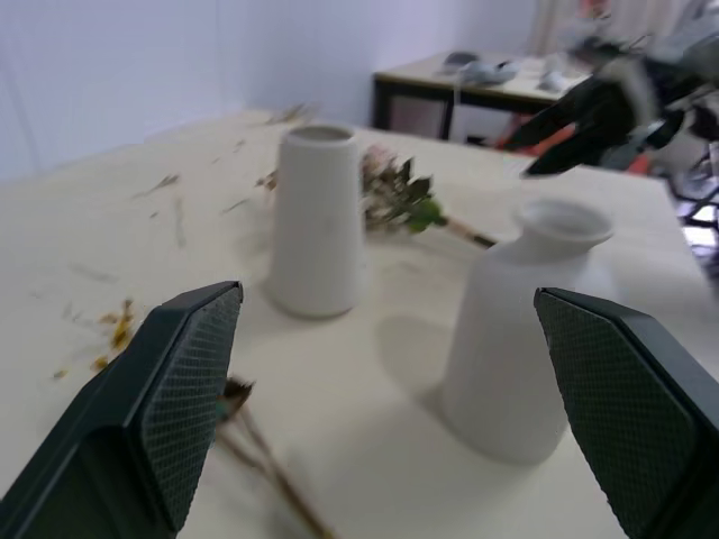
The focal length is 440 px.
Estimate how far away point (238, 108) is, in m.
0.785
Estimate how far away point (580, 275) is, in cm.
19.0
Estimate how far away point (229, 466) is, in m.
0.217
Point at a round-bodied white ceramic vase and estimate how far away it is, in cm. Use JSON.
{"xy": [316, 281], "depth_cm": 30.0}
